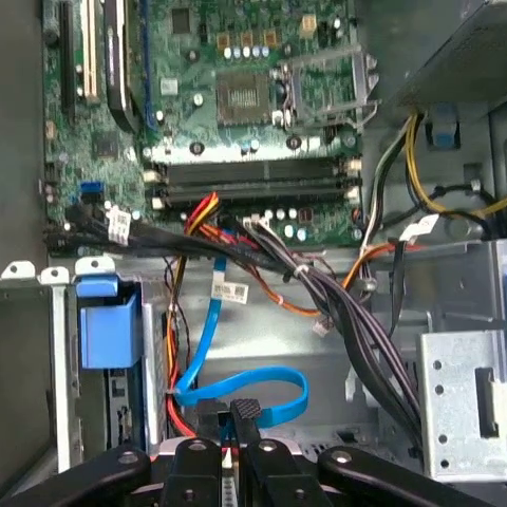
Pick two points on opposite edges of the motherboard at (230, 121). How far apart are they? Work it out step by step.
Actual size: about 24.4 cm
Opposite edges: (46, 119), (362, 124)
Size in pixels = sqrt((362 - 46)^2 + (124 - 119)^2) = 316 px
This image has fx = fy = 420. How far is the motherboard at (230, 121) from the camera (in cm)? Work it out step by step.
Distance = focal length * actual size / size in pixels = 420 * 24.4 / 316 = 32.4 cm
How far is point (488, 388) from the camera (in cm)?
17.0
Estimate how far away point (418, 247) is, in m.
0.235
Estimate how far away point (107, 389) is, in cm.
18.4
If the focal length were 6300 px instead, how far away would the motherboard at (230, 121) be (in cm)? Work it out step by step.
Distance = focal length * actual size / size in pixels = 6300 * 24.4 / 316 = 486.5 cm
